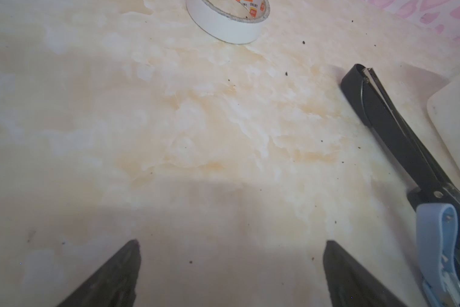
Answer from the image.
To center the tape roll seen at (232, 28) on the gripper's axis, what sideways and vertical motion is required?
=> 0.2 inches right and 3.4 inches up.
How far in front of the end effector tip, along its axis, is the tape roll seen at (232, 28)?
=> ~6.5 inches.
